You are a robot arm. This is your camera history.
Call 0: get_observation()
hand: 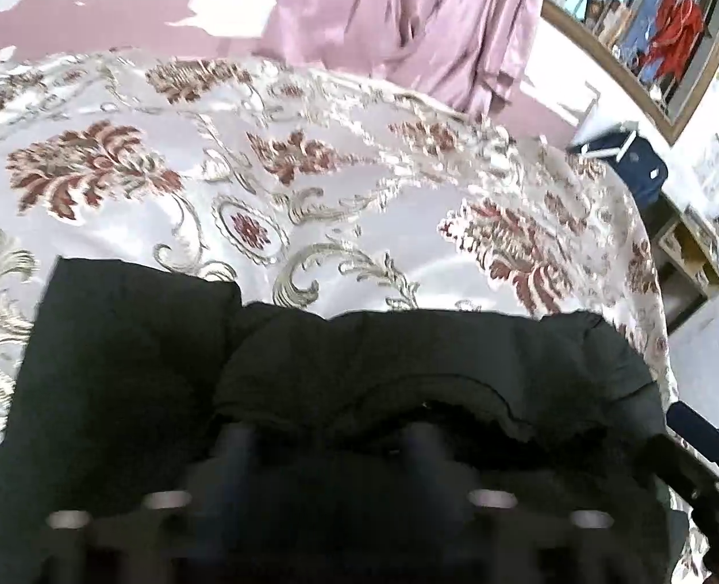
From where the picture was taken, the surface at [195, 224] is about 27.0 centimetres away.
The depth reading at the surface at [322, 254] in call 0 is 30.5 centimetres.
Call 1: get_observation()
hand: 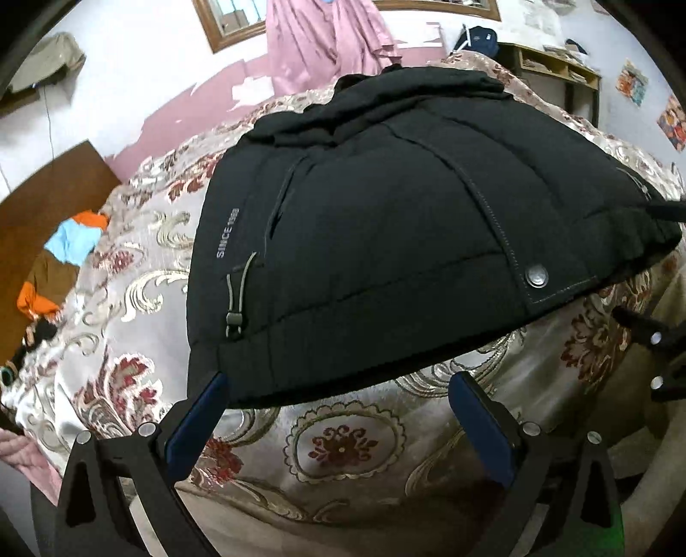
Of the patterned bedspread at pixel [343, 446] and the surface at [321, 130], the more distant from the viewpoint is the surface at [321, 130].
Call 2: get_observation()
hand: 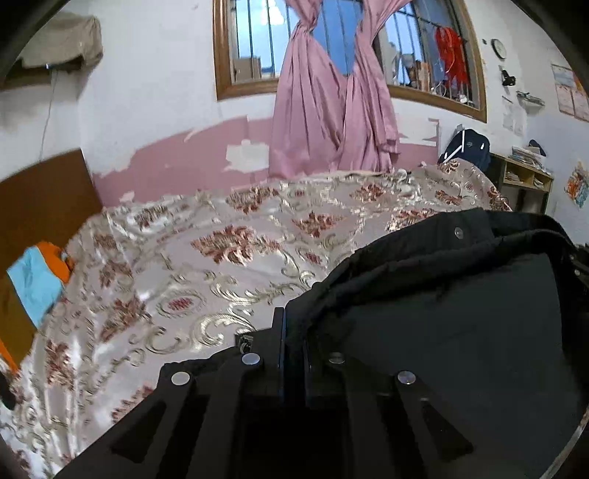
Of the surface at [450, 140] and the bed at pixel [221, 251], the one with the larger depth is the surface at [450, 140].
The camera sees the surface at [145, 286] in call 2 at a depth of 38.1 centimetres.
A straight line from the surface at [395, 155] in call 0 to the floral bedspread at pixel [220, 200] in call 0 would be 34.0 centimetres long.
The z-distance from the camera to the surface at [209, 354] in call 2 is 24.5 centimetres.
